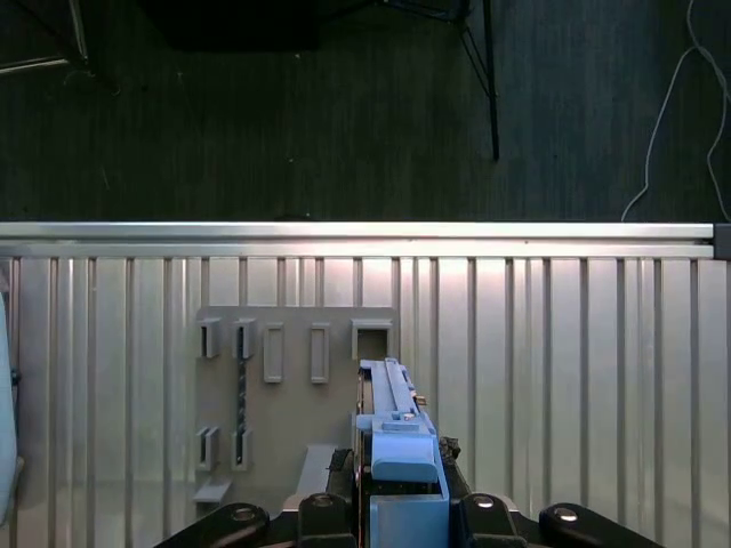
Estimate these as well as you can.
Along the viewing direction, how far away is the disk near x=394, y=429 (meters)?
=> Its depth is about 0.138 m.
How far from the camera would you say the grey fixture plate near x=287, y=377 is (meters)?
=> Estimated at 0.457 m.
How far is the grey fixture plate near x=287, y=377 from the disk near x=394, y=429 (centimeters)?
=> Around 33.5 cm, point to point.
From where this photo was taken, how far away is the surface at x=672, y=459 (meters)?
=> 0.469 m, roughly.
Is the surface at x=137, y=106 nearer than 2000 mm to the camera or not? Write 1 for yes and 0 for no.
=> 1
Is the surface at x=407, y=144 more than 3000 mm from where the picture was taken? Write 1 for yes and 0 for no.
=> 0
